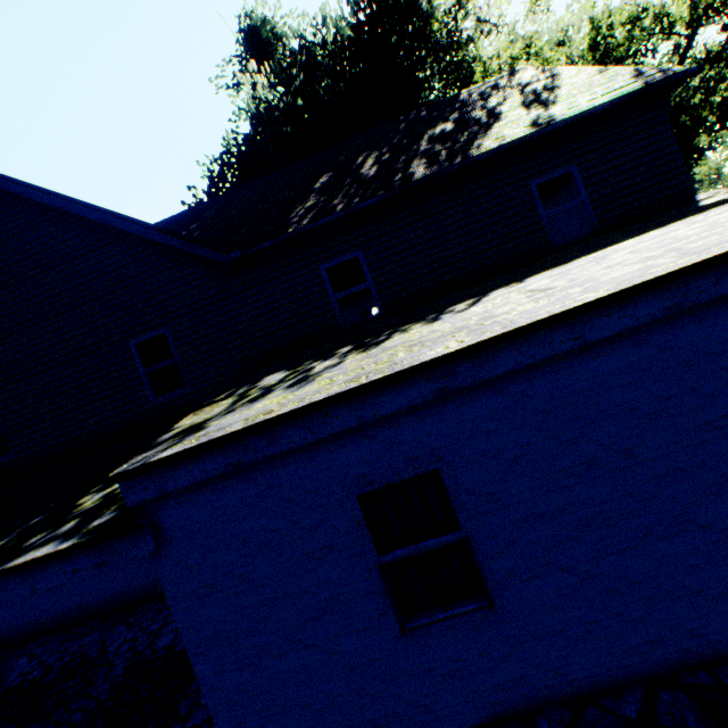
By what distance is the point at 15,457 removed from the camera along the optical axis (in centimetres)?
923

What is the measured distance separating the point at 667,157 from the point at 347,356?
849cm

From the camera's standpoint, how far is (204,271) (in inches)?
341

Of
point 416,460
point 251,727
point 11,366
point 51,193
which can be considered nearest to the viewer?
point 416,460

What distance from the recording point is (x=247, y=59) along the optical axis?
23.8 metres

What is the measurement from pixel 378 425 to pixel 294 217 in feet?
23.1

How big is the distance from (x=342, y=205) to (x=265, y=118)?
1086cm

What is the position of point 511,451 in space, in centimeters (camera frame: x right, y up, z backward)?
(136, -80, -336)

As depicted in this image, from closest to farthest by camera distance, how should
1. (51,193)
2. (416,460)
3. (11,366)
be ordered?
(416,460), (51,193), (11,366)

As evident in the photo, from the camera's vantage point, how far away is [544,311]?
3.34 meters

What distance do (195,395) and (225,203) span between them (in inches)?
292

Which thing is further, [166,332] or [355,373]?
[166,332]

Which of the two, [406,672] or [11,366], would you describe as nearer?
[406,672]

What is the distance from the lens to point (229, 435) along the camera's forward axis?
3.43 m

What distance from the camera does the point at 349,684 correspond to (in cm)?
357

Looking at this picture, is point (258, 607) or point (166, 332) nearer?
point (258, 607)

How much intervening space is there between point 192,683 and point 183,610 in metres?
3.05

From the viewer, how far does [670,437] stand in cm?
325

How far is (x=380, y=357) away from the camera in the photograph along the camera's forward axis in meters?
4.05

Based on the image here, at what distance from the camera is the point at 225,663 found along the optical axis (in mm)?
3660

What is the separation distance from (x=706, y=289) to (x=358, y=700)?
497 centimetres

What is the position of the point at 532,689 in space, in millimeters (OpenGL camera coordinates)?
(1592, -3072, -3432)

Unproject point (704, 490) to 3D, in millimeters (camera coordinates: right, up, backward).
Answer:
(3040, -1132, -3248)
